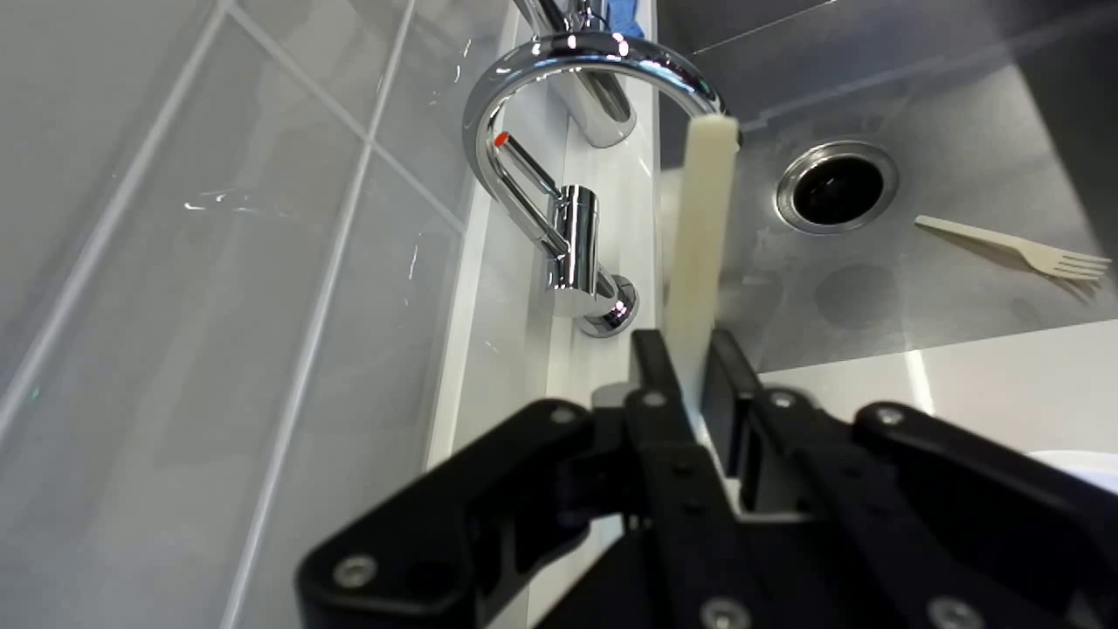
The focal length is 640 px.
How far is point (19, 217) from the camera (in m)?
0.233
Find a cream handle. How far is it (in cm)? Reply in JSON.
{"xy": [701, 236], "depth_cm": 15.2}
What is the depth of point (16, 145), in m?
0.236
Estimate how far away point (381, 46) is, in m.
0.423
